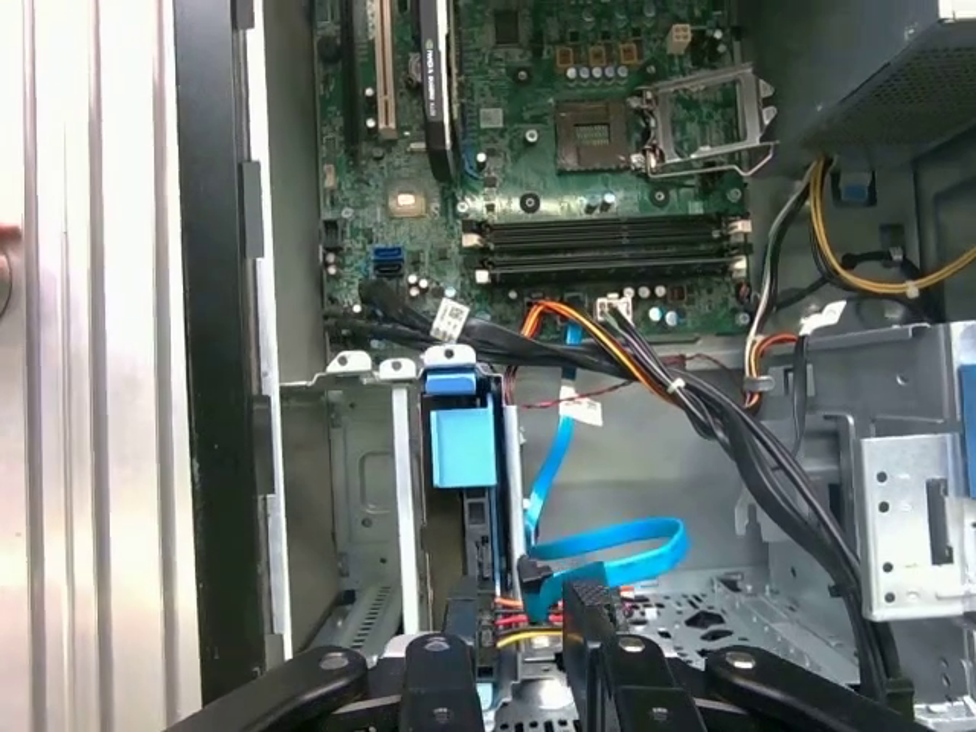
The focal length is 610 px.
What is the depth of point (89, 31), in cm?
37.7
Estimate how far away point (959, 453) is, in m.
0.201
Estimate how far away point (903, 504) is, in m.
0.201
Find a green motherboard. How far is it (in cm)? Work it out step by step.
Pixel: (546, 209)
Edge pixels: (321, 170), (728, 170)
Apparent size = 728 - 321 = 407 px
True size ~ 23.2 cm
Depth = focal length * true size / apparent size = 610 * 23.2 / 407 = 34.8 cm
